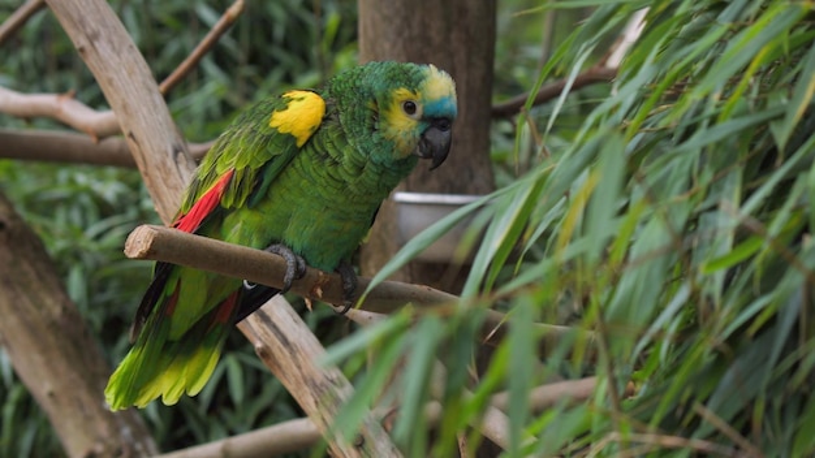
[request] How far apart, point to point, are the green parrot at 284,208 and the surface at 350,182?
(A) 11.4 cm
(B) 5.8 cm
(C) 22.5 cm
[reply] B
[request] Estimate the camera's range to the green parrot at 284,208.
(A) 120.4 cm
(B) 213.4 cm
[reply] A
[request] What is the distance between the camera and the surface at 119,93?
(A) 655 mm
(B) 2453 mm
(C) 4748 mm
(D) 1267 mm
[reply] D
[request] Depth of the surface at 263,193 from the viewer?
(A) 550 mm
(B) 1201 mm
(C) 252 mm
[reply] B
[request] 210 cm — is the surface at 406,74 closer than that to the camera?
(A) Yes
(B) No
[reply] A
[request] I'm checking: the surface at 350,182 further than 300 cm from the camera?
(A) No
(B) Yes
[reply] A
